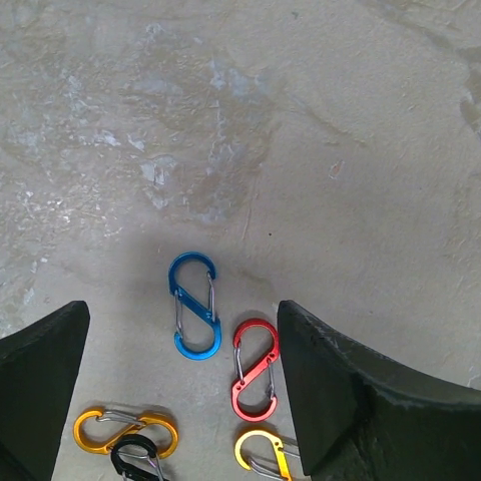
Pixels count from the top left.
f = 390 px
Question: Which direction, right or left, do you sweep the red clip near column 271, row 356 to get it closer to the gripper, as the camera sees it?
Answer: left

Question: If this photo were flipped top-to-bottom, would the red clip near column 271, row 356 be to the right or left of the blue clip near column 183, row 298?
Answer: right

